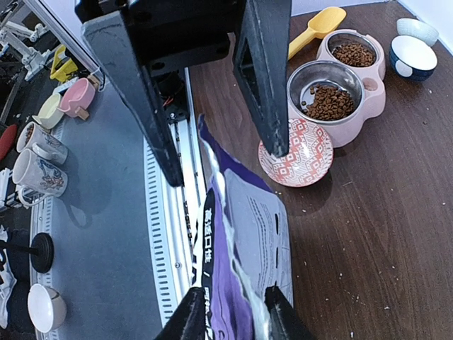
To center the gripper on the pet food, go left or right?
right
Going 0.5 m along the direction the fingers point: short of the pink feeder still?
No
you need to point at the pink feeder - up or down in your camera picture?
up
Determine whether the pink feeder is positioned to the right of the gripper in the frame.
Yes
